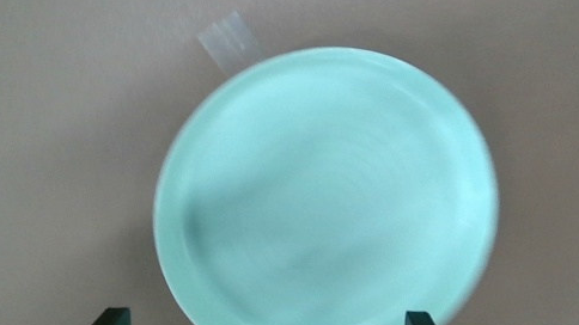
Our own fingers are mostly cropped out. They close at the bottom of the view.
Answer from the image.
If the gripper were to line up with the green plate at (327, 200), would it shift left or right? Right for the green plate at (327, 200).
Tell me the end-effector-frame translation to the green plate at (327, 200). It's 1.0 inches to the right, 1.0 inches up and 3.4 inches forward.
